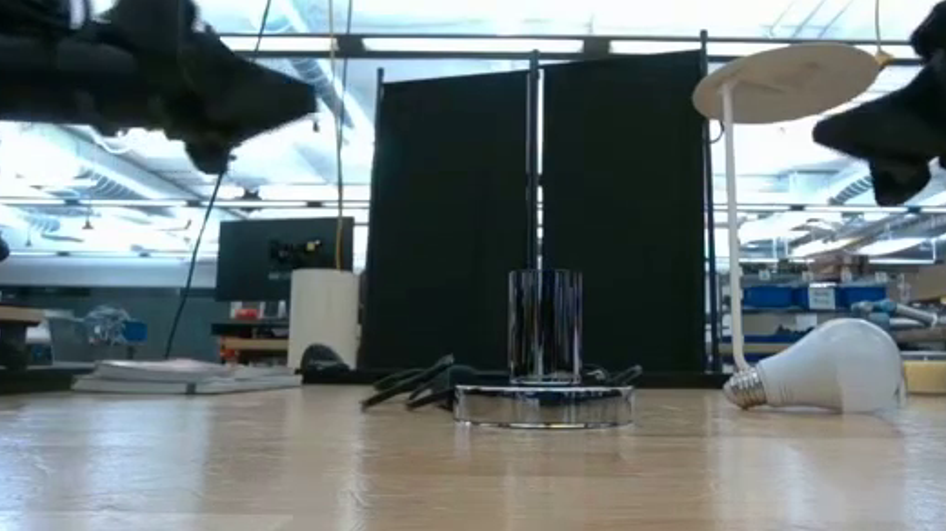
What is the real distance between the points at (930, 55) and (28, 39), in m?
0.604
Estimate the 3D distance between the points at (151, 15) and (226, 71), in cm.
7.4
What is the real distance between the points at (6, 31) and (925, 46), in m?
0.615
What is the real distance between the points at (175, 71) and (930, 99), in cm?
46.1
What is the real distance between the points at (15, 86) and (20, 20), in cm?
5.5
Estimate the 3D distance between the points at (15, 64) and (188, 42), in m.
0.101
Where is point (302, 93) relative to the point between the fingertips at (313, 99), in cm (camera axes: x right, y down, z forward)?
-0.1, 0.2, -1.9
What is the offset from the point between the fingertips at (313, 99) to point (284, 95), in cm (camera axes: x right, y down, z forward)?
-1.1, 0.6, -2.7
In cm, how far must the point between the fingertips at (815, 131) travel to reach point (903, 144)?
5.3
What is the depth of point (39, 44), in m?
0.374
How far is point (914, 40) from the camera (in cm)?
43.0
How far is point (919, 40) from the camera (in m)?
0.426
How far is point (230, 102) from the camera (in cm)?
40.0
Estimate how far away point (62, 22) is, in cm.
41.2
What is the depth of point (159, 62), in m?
0.336
